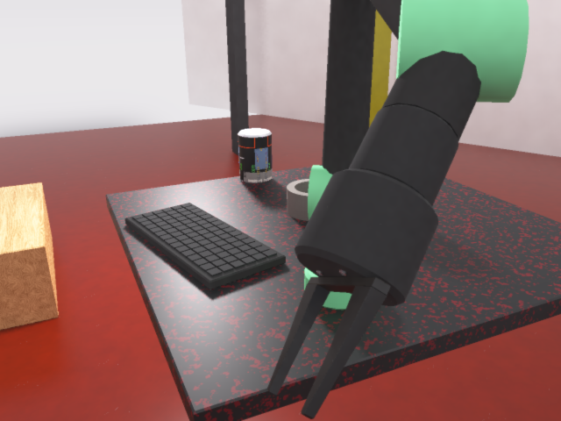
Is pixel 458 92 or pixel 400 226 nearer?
pixel 400 226

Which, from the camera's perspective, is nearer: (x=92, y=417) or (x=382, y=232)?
(x=382, y=232)

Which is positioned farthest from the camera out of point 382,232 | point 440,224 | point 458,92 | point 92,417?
point 92,417

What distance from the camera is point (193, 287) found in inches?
27.91

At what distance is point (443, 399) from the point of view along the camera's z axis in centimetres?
149.2

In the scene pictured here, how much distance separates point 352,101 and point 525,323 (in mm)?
362

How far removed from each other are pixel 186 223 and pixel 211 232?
61 millimetres

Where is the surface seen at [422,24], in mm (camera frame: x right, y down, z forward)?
(92, -120, 331)

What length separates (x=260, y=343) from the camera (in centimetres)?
58.6

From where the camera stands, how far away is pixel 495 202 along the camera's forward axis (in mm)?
1011

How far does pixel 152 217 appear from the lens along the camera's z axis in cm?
91.1

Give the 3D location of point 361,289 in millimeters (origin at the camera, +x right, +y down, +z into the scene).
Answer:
(43, 43, 275)

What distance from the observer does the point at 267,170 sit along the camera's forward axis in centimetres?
113.6

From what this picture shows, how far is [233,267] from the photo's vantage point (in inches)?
28.80

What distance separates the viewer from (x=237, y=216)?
957 mm

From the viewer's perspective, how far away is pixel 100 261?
2364 mm

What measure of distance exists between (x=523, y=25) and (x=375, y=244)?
0.561 feet

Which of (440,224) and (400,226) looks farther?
(440,224)

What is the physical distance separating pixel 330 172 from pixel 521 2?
0.32m

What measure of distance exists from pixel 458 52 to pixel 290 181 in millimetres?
833

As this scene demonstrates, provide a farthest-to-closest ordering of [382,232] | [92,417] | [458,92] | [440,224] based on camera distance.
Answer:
[92,417]
[440,224]
[458,92]
[382,232]

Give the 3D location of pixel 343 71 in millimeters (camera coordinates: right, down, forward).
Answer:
(74, -164, 605)

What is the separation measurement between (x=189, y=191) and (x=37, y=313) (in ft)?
3.73
